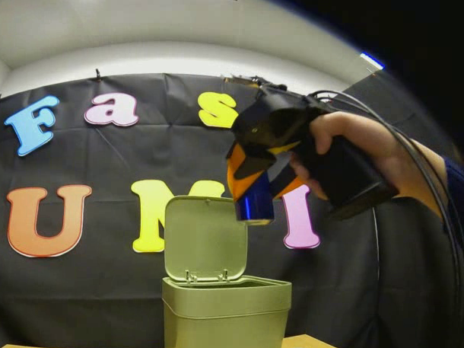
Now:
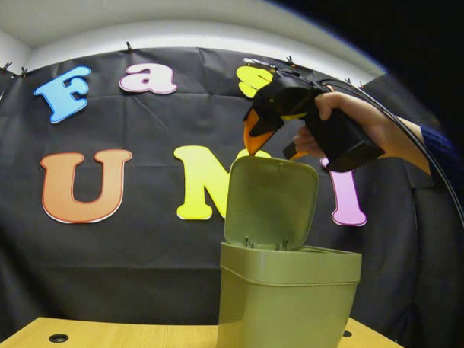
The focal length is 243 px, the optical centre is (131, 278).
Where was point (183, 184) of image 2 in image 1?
[139, 218]
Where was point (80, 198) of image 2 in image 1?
[42, 233]
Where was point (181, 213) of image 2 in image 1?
[136, 246]
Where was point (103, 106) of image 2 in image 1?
[67, 140]
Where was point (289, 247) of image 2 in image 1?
[227, 279]
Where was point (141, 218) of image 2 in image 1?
[99, 251]
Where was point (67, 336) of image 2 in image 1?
out of view
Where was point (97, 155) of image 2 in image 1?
[60, 190]
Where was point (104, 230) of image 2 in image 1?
[65, 263]
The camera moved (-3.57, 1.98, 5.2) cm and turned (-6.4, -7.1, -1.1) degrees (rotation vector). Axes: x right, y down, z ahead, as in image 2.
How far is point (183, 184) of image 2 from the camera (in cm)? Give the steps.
In image 1: (139, 218)
Lens distortion: too large to triangulate
Depth by eye ≈ 70.0 cm
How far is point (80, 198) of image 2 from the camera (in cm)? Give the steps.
In image 1: (42, 233)
Lens distortion: too large to triangulate
Depth by eye ≈ 71.0 cm
